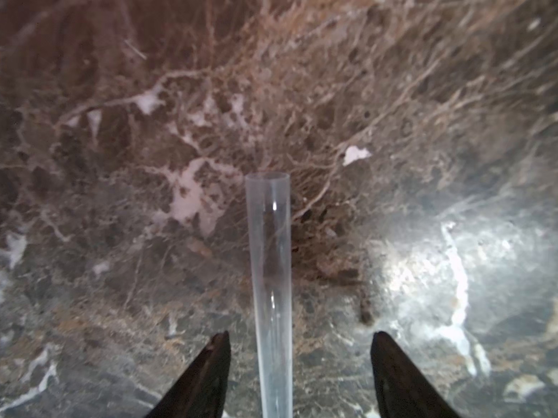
> Estimate how much forward motion is left before the fingertips draw even with the test tube seen at x=268, y=202. Tell me briefly.
About 2.0 centimetres, forward only.
> left/right + up/down from the tool axis to the test tube seen at x=268, y=202
Answer in a sentence.
Correction is 1.1 centimetres to the left and 4.9 centimetres up.
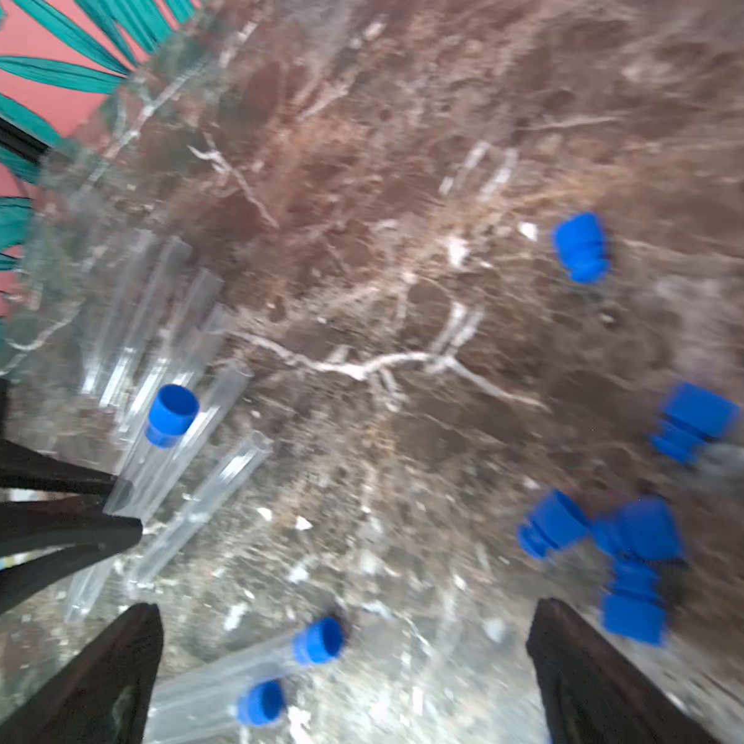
> Estimate how much forward motion is left before the fingertips draw even with the bright blue stopper seen at x=260, y=706. Tell me briefly.
About 4.6 centimetres, forward only.
> left/right + up/down from the tool axis to the bright blue stopper seen at x=260, y=706
Answer in a sentence.
Correction is 3.7 centimetres to the left and 12.0 centimetres down.
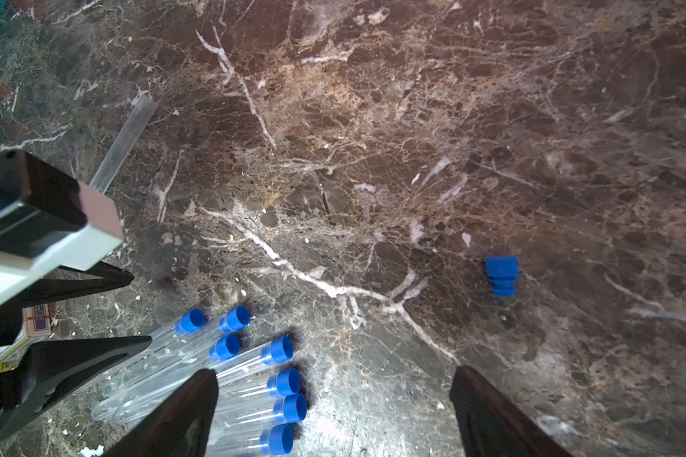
> Estimate how much forward motion is left before the fingertips draw even with the test tube seen at x=248, y=443. Tell me briefly.
About 4.2 centimetres, forward only.
> left/right + up/down from the tool axis to the test tube seen at x=248, y=443
Answer in a sentence.
Correction is 6.1 centimetres to the left and 12.6 centimetres down.
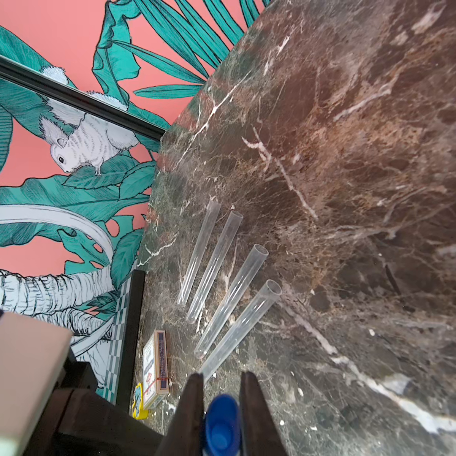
> Estimate how much forward motion is left before the fingertips draw even with the small box seen at x=155, y=383. Tell me briefly.
About 17.1 centimetres, forward only.
> left/right + up/down from the tool axis to the small box seen at x=155, y=383
Answer in a sentence.
Correction is 9.1 centimetres to the left and 24.8 centimetres down.
